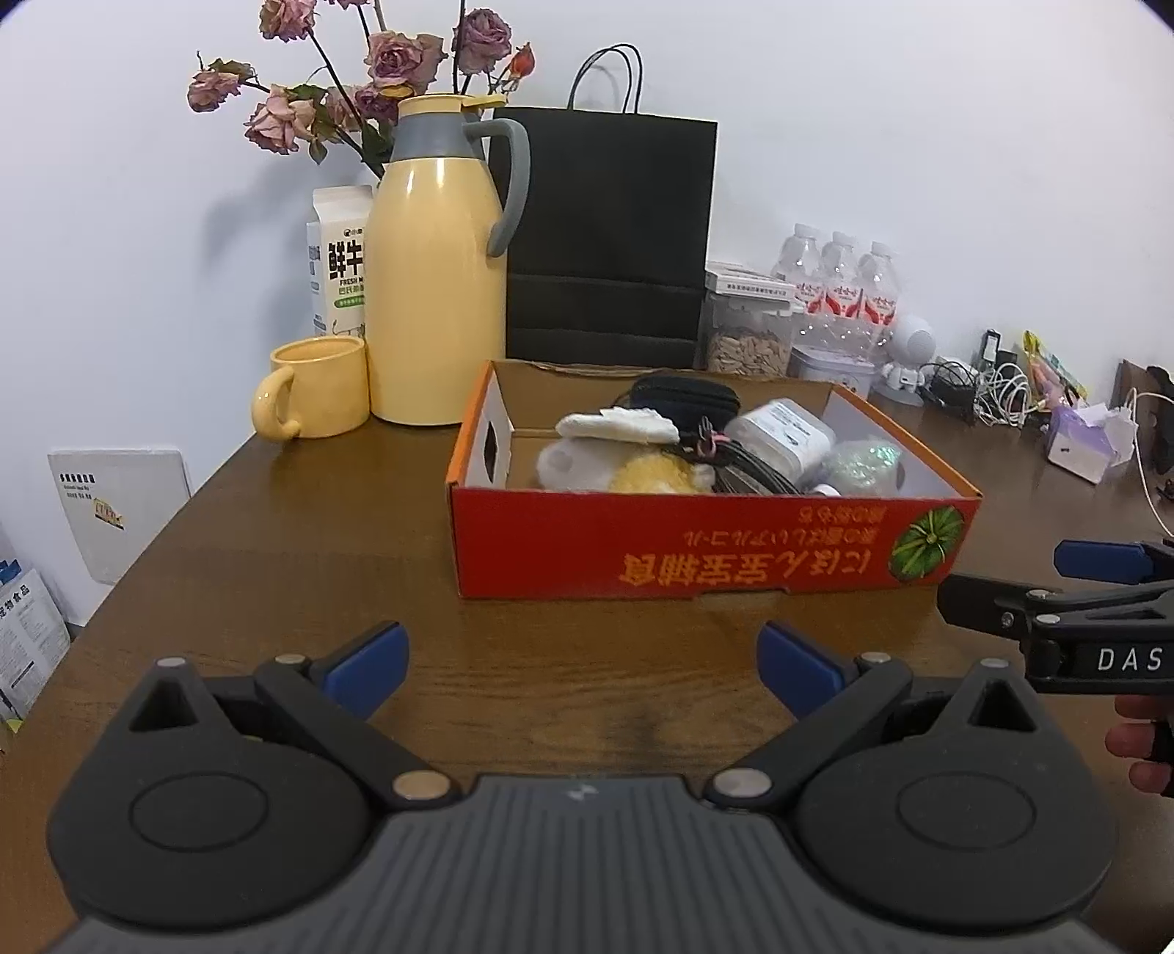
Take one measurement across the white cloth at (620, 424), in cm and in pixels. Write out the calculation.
Real size ≈ 7.2 cm
Edge pixels: (559, 420), (677, 429)
Size in the image = √((677 - 559)² + (429 - 420)²) = 118 px
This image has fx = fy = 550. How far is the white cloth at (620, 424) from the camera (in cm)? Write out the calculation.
Distance = focal length · real size / size in the image = 550 · 7.2 / 118 = 33.6 cm
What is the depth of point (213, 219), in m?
0.594
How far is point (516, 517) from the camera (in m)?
0.264
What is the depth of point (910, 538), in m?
0.294
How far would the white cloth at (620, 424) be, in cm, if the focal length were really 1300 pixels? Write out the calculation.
Distance = focal length · real size / size in the image = 1300 · 7.2 / 118 = 79.3 cm
